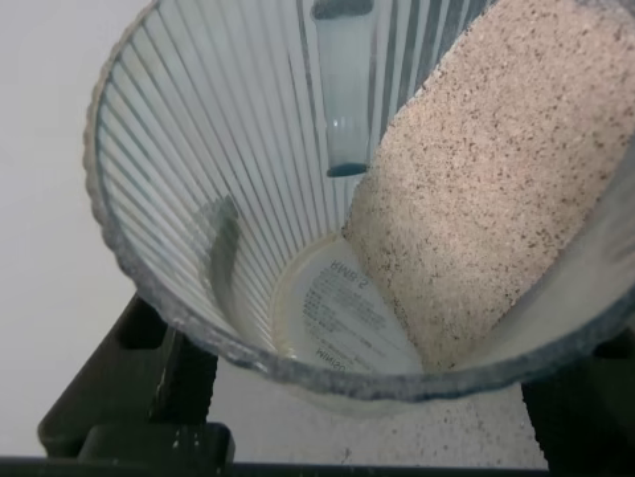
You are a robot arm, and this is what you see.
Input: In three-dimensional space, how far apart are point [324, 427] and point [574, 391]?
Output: 34.5 centimeters
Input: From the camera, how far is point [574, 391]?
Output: 7.8 centimeters
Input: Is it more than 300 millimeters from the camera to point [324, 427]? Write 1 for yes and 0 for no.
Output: 1
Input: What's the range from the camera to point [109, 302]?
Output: 54.2 centimeters
